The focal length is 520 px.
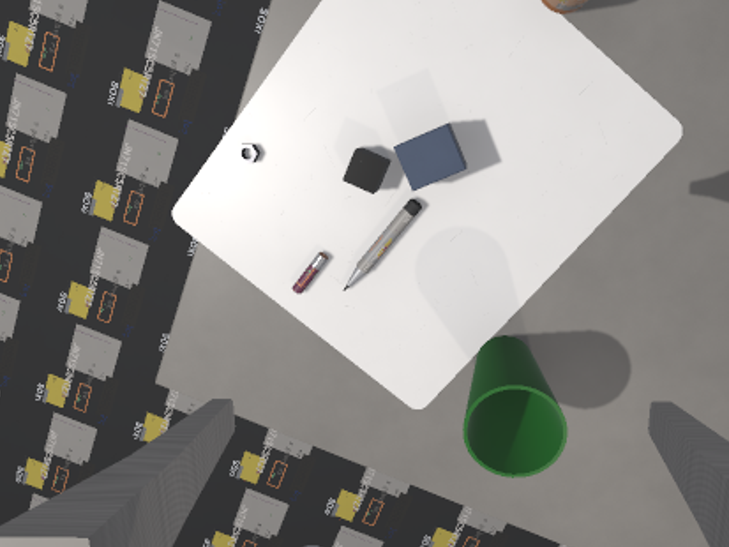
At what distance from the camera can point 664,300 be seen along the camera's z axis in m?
0.443

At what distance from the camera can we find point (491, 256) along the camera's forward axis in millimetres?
462

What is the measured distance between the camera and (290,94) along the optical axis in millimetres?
454

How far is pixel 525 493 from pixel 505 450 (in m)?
0.145

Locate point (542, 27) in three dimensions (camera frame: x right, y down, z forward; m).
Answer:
(0.145, -0.201, 0.396)

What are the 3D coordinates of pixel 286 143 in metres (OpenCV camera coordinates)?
(-0.067, -0.116, 0.468)

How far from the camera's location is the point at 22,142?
1.336m

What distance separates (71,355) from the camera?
1492 mm

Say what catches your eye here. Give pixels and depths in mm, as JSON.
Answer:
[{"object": "nut", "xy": [242, 152], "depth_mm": 473}, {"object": "block", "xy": [431, 157], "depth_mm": 399}, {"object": "battery", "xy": [309, 272], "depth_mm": 489}, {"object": "marker", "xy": [385, 240], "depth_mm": 463}, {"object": "cup", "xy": [512, 417], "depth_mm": 453}]

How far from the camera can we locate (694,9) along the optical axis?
0.369 m

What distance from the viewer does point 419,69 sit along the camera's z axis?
42.6cm

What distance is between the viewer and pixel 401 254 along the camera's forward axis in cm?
47.8
